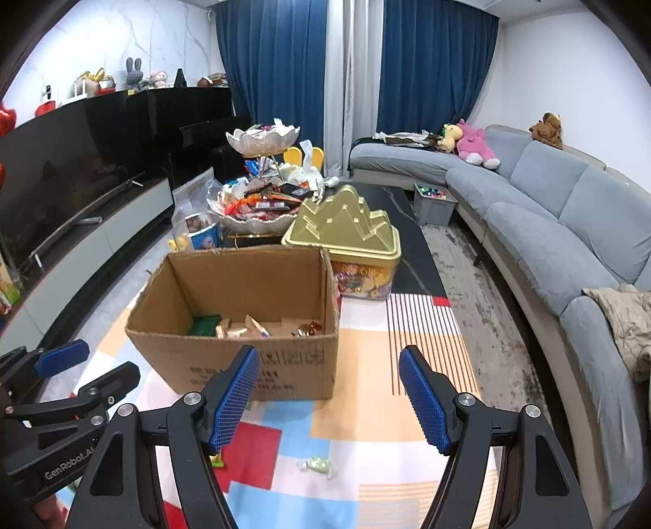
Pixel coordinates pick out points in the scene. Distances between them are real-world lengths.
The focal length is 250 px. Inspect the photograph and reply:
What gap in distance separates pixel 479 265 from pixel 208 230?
4.554ft

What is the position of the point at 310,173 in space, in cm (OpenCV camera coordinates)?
(-6.5, -36.9, 81.1)

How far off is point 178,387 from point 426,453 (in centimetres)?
33.9

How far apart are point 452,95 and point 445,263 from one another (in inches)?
79.31

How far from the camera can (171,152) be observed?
134.0 cm

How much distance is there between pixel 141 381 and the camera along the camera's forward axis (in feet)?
0.98

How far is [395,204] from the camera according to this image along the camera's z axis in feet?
2.81

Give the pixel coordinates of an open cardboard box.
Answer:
(260, 367)

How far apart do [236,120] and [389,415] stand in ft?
8.40

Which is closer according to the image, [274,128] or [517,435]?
[517,435]

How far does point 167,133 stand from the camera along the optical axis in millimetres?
1260

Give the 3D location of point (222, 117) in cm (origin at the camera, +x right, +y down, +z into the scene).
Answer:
(-114.5, -174.5, 209.8)

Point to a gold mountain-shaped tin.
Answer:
(345, 227)

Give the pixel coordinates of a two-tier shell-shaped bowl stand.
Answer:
(260, 216)

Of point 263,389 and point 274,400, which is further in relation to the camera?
point 274,400

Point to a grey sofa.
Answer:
(549, 212)

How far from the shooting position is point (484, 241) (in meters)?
1.14

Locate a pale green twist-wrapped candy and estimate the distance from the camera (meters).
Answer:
[318,466], 0.231 meters

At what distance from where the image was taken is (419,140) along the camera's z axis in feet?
5.89

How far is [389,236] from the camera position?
411 millimetres

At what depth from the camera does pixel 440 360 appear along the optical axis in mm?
361
